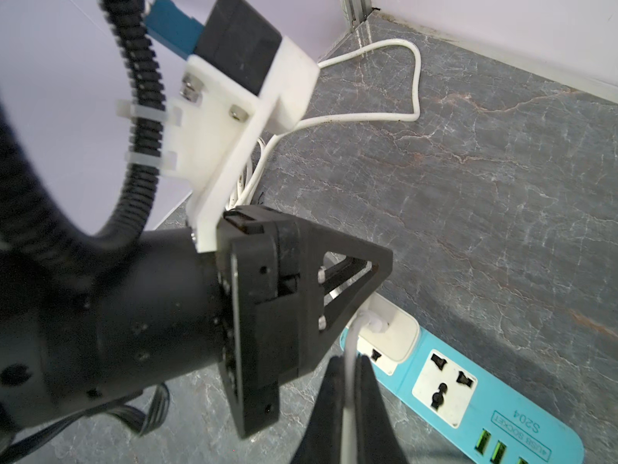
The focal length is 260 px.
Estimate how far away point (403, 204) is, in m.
0.26
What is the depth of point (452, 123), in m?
0.28
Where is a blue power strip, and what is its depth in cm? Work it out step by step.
Position in the image: (506, 430)
Opposite edges: (455, 445), (499, 380)
Apparent size = √((499 - 455)² + (445 - 380)²) = 78 px
True size ≈ 4.9 cm
Depth = focal length × true size / apparent size = 260 × 4.9 / 78 = 16.3 cm
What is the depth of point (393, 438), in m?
0.06
